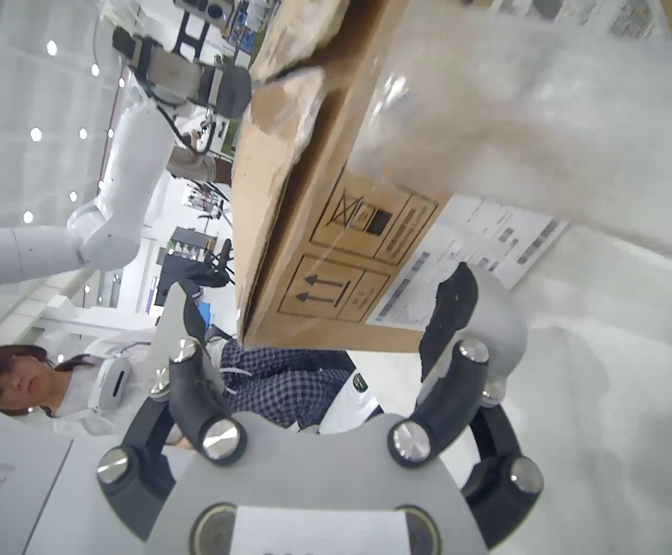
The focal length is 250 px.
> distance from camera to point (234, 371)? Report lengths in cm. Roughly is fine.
Somewhere near 86 cm.
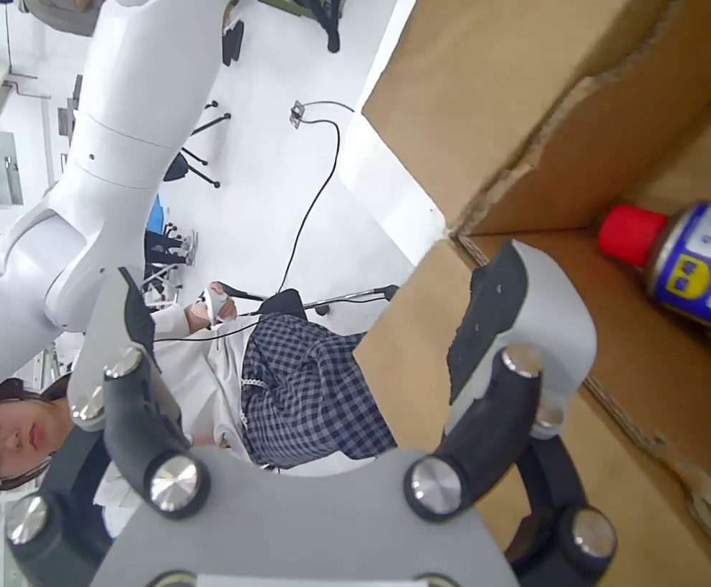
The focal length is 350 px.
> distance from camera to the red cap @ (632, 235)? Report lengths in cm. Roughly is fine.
Somewhere near 21 cm.
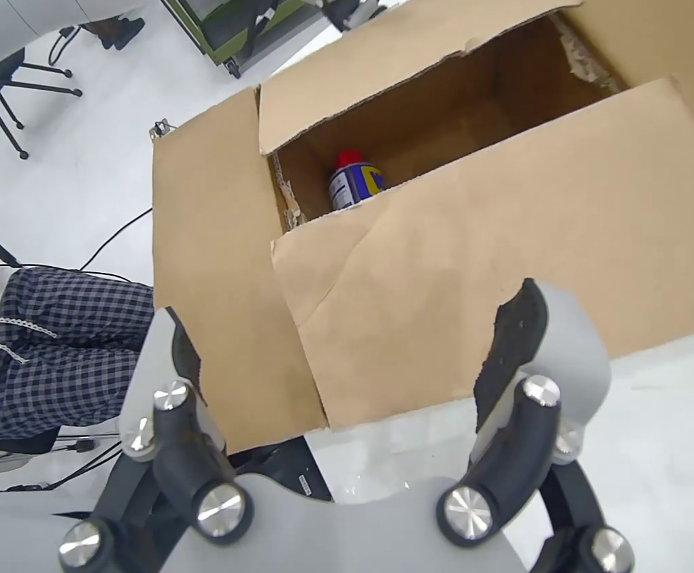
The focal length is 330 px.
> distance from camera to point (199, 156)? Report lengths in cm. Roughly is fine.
Somewhere near 30 cm.
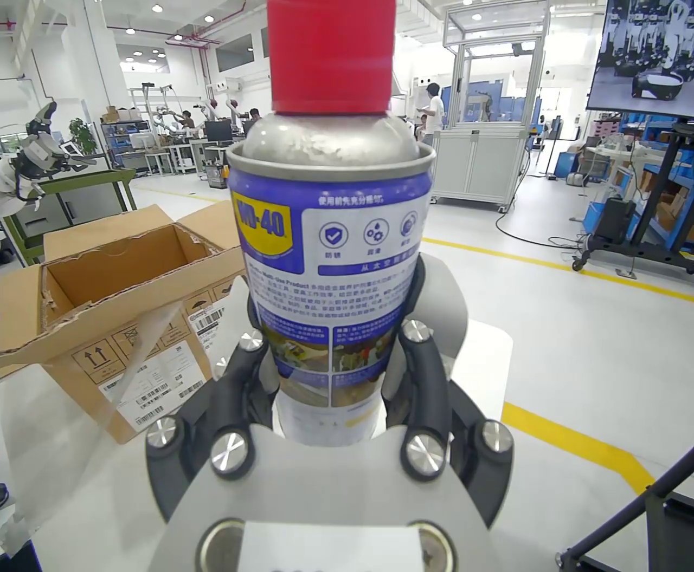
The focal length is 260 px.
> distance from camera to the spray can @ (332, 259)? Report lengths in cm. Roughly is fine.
Somewhere near 7 cm.
